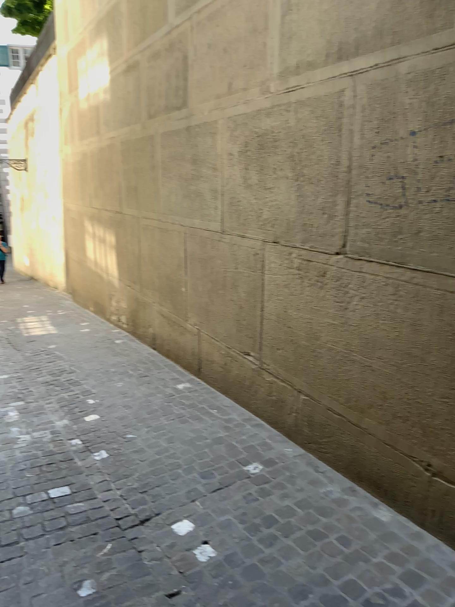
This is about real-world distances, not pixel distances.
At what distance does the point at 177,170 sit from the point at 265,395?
7.10 ft

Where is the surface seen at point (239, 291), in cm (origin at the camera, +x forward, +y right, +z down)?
(373, 8, -7)

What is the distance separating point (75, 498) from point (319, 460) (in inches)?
56.0

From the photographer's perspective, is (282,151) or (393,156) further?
(282,151)

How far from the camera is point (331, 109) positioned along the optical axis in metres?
2.62

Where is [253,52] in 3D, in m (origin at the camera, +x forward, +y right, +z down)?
(3.23, 0.16, -1.60)

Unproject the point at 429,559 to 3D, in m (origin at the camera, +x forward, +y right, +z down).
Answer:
(2.17, 0.86, 1.11)

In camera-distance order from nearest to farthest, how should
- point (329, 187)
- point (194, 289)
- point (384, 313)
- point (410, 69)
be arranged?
point (410, 69) < point (384, 313) < point (329, 187) < point (194, 289)

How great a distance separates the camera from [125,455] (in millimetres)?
3260

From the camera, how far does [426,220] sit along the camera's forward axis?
217cm

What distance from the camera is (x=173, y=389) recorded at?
14.3 feet

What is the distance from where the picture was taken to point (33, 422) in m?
3.84

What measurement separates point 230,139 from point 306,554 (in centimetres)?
268

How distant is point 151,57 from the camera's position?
191 inches

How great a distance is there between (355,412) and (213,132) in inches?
91.4

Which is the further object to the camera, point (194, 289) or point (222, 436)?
point (194, 289)

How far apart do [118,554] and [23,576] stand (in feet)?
1.34

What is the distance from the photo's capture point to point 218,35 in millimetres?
3639

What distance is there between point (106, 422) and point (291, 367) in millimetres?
1513

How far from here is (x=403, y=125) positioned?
2227mm

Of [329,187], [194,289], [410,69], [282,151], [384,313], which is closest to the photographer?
[410,69]

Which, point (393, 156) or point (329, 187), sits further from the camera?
point (329, 187)

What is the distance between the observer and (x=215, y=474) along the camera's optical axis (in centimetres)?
296
